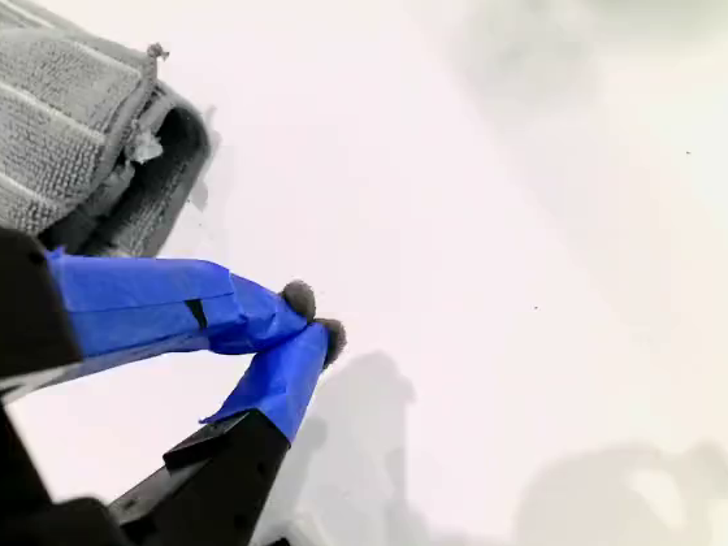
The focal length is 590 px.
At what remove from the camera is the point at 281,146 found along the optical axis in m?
0.206

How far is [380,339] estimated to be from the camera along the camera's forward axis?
0.619 ft

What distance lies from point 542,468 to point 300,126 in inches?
5.28

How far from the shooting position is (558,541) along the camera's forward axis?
16.8 centimetres

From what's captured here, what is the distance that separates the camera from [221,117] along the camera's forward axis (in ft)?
0.704

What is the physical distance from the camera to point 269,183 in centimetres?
20.6

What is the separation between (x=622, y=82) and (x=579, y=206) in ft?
0.122

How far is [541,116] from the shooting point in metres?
0.177

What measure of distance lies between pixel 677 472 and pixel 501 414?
48 millimetres

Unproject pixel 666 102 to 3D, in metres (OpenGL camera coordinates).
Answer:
(0.085, 0.048, -0.166)

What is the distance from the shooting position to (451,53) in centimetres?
18.7

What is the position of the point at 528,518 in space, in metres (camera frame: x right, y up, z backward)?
(0.047, -0.071, -0.171)

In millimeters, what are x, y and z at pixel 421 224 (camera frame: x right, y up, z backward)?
(19, 16, -188)

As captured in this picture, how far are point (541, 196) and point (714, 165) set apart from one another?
0.046 meters

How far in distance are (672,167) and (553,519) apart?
10.5 cm

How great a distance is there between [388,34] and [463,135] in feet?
0.143

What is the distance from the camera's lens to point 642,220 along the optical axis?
0.548 ft

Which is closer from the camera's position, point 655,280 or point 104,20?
point 655,280

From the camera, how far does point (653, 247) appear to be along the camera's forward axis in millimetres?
166

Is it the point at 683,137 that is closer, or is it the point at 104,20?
the point at 683,137
